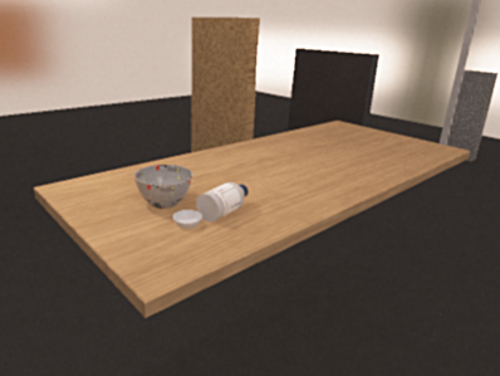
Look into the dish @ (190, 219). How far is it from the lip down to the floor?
1.3 cm
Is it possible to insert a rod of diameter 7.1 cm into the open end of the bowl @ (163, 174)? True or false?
true
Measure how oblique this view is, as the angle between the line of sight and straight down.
67 degrees
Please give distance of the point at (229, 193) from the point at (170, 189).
12.2 cm
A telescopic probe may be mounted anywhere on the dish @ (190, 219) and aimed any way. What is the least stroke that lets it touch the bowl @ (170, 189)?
3.2 cm
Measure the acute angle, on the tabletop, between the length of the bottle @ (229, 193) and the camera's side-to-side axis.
55 degrees
